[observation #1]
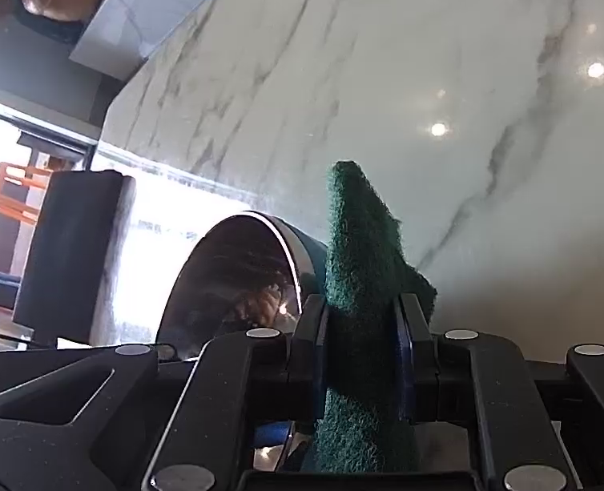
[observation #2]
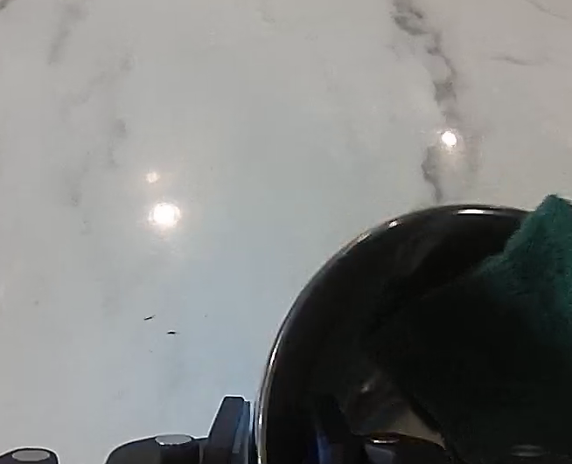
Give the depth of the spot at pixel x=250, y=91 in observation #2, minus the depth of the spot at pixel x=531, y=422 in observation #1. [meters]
0.226 m
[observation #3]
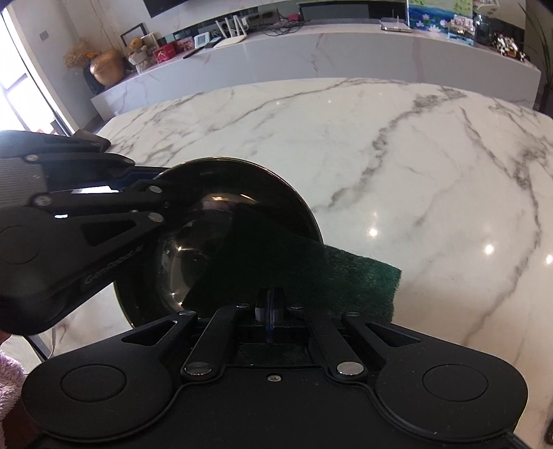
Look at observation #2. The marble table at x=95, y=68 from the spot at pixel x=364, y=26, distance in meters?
0.137 m
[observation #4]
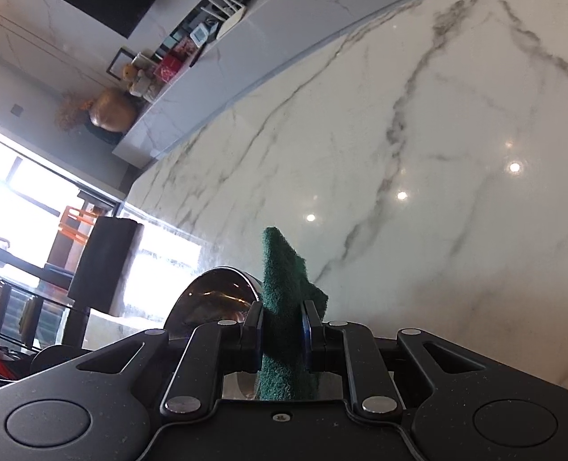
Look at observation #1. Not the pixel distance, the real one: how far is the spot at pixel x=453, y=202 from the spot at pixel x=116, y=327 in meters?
0.439 m
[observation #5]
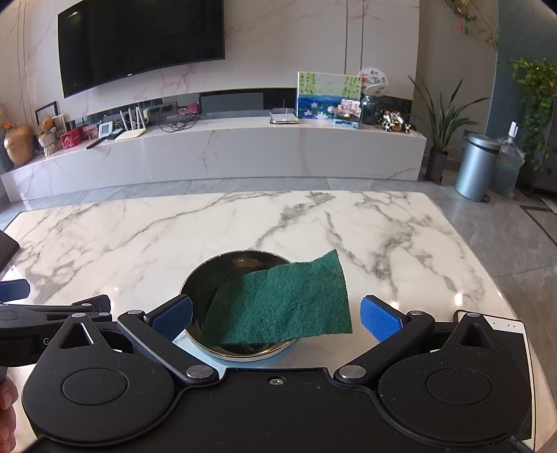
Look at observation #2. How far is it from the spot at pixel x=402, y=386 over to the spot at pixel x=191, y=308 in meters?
0.085 m
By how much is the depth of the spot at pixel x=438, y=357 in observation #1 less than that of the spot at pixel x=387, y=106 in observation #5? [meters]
1.360 m
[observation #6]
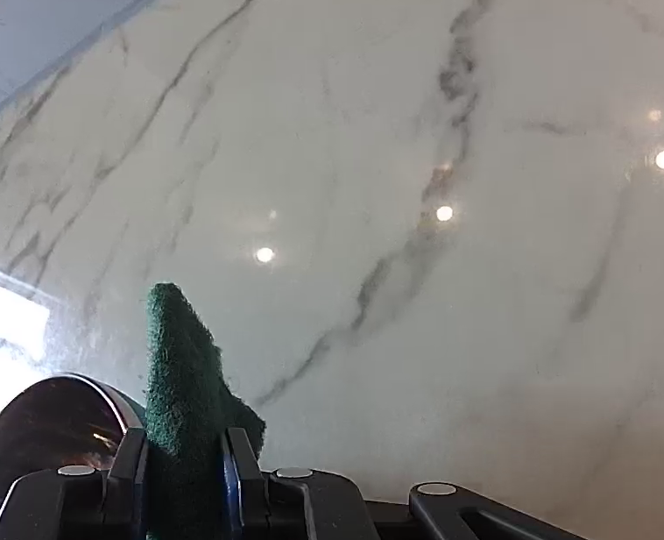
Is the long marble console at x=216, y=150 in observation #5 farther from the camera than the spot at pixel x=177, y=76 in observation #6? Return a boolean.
true
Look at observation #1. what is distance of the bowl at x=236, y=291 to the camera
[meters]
0.241 m
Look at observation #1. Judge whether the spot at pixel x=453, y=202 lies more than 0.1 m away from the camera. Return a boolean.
true
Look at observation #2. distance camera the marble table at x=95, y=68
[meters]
0.298 m
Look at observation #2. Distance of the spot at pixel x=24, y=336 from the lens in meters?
0.222 m
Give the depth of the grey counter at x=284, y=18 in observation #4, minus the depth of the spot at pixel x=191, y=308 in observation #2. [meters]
1.034 m
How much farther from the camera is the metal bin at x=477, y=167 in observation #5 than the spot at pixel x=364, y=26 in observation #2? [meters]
0.956 m
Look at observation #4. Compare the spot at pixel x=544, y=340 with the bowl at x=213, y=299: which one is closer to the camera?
the spot at pixel x=544, y=340
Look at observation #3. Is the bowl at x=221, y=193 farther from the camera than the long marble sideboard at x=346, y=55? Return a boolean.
false
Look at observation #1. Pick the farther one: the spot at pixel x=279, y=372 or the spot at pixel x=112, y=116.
the spot at pixel x=112, y=116
